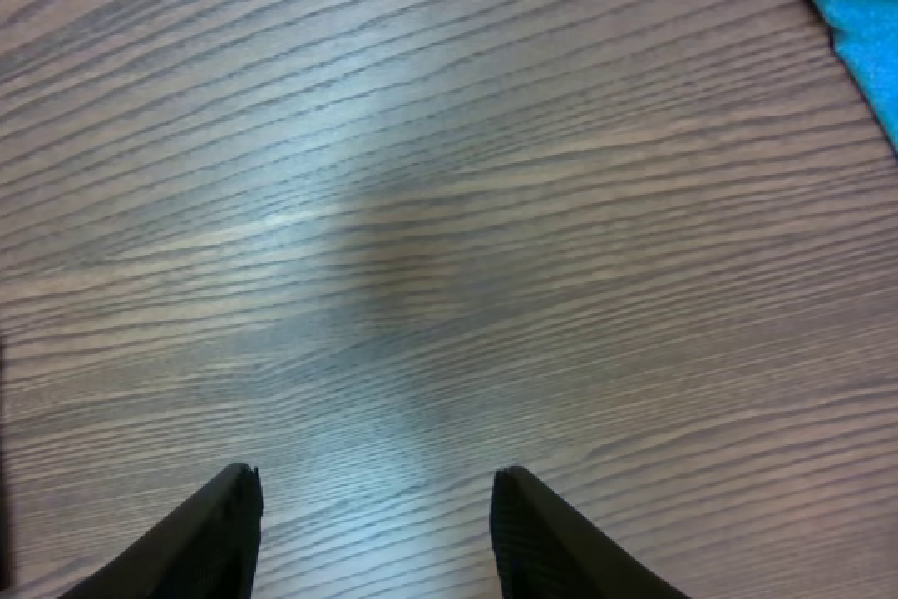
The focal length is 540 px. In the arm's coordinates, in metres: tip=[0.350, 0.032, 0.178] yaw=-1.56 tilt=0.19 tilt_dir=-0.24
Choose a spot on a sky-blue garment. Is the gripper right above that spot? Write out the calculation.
Sky-blue garment: at (883, 74)
Going straight down, the gripper lands at: (359, 278)
Offset right in the image ≈ 0.245 m
Offset up in the image ≈ 0.098 m
Image right, in the arm's axes = (cos(yaw), sin(yaw)) = (cos(-1.56), sin(-1.56)) = (0.011, -1.000)
Image up, in the arm's axes = (-sin(yaw), cos(yaw)) = (1.000, 0.011)
Move = offset right × image right + offset up × image up = 0.245 × (0.011, -1.000) + 0.098 × (1.000, 0.011) = (0.101, -0.244) m
Target = tip + move = (0.350, 0.032) + (0.101, -0.244) = (0.451, -0.212) m
Distance to move = √(0.101² + (-0.244)²) = 0.264 m
Lined up (within 0.02 m)? 0.264 ≥ 0.02, so no
